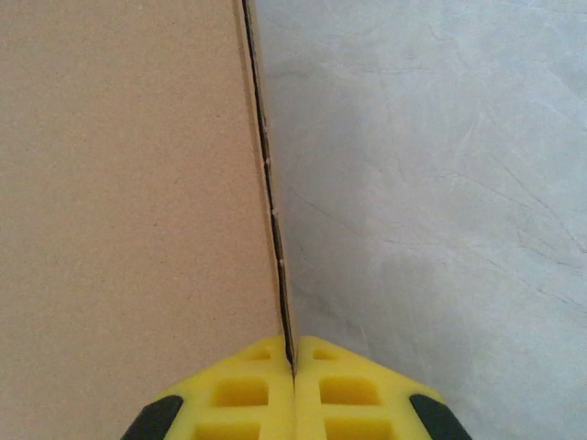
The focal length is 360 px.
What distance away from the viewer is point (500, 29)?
0.564 ft

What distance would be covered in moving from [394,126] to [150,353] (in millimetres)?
155

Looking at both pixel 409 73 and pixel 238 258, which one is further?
pixel 409 73

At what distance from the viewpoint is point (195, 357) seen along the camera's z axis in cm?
15.0

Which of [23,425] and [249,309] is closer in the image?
[249,309]

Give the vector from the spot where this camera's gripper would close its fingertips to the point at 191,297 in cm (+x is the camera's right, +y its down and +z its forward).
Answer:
(-4.2, -0.3, 5.7)

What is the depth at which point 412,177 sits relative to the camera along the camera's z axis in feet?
0.568

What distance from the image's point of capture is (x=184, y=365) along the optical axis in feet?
0.494

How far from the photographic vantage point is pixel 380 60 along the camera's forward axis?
0.187 metres

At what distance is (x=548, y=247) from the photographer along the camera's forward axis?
152mm

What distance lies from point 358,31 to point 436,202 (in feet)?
0.334

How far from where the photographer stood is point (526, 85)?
0.540 ft

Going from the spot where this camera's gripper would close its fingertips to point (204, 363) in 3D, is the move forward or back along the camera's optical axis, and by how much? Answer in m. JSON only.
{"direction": "forward", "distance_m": 0.056}

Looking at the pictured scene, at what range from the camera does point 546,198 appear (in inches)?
6.11

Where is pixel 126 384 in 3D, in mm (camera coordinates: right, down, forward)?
(-71, 71, 156)

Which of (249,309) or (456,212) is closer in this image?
(249,309)

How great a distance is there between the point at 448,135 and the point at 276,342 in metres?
0.136

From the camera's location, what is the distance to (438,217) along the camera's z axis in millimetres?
167

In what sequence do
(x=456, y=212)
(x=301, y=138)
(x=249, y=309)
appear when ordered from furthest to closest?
(x=301, y=138) > (x=456, y=212) > (x=249, y=309)

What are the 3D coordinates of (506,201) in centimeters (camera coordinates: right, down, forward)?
(9.7, -0.9, 15.9)

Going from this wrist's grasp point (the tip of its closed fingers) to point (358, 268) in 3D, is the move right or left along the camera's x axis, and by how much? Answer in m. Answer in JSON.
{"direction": "right", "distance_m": 0.032}

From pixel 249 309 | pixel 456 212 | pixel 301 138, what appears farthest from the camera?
pixel 301 138

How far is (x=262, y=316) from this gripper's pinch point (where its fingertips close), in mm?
52

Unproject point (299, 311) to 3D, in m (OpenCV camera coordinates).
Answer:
(0.005, 0.045, 0.179)

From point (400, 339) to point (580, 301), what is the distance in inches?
2.90

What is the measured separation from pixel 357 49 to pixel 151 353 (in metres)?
0.181

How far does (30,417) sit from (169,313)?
8.8 centimetres
